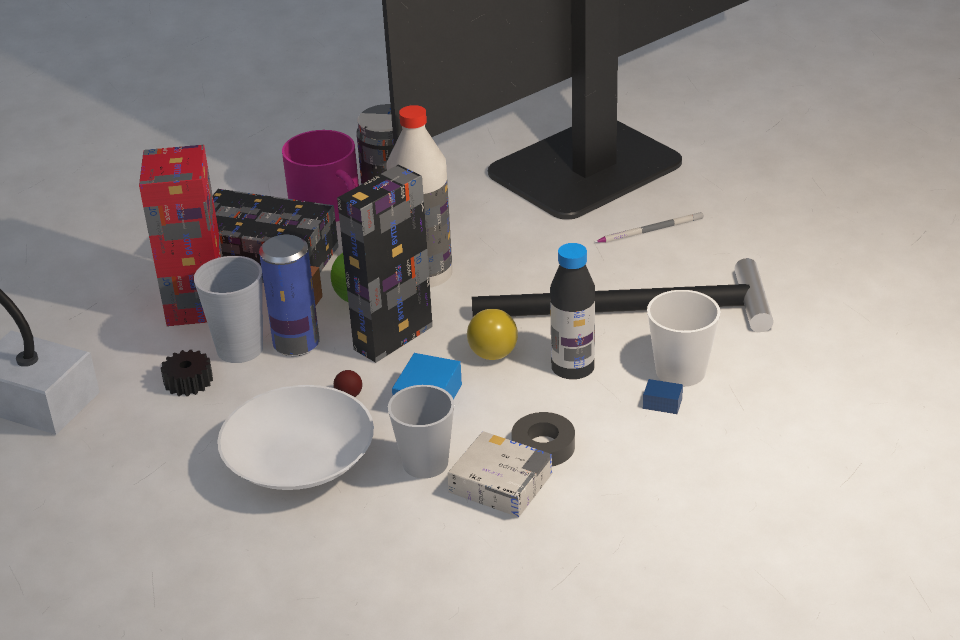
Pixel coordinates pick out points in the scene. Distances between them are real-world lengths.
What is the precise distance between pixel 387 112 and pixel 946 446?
0.795 m

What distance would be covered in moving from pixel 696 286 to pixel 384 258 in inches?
14.59

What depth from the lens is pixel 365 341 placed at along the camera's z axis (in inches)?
67.90

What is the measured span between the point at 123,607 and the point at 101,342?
16.79 inches

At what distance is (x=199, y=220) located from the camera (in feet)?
5.653

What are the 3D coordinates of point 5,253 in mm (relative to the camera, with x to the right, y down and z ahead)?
(-593, -83, 1941)

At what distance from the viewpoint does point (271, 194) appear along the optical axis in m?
2.030

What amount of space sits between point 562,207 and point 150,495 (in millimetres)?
667

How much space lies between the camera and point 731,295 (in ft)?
5.820

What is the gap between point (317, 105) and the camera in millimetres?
2222

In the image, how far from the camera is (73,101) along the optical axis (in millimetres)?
2261

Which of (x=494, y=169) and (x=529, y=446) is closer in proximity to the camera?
(x=529, y=446)

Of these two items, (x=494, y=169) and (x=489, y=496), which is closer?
(x=489, y=496)

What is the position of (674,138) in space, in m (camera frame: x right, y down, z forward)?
(0.264, -0.246, 2.107)

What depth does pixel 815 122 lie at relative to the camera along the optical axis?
6.980 ft

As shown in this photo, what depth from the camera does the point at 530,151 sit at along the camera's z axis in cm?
207.4

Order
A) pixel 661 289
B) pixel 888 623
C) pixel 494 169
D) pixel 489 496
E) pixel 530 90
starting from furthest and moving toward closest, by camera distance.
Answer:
pixel 494 169, pixel 530 90, pixel 661 289, pixel 489 496, pixel 888 623

